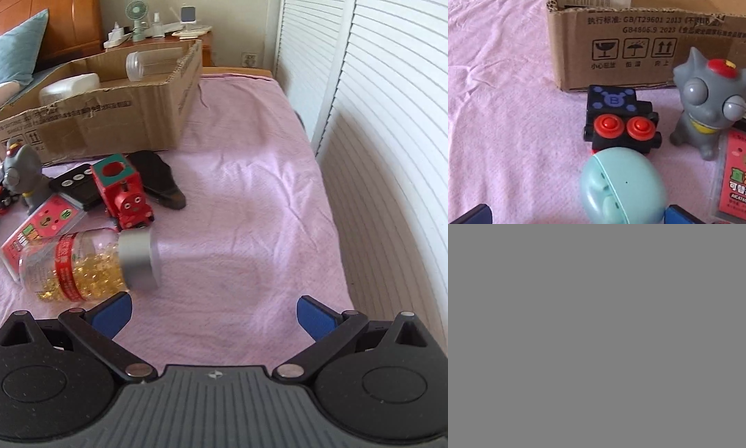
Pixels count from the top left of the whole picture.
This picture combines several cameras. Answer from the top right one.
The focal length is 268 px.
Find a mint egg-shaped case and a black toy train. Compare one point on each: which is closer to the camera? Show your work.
Mint egg-shaped case: pixel (622, 193), depth ≈ 14.1 cm
Black toy train: pixel (618, 124), depth ≈ 16.9 cm
Comparison: 14.1 < 16.9
Closer to the camera: mint egg-shaped case
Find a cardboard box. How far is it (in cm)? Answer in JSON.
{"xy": [671, 46], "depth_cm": 19.2}
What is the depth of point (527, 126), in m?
0.202
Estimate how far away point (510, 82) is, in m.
0.232
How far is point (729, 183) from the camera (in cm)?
16.2
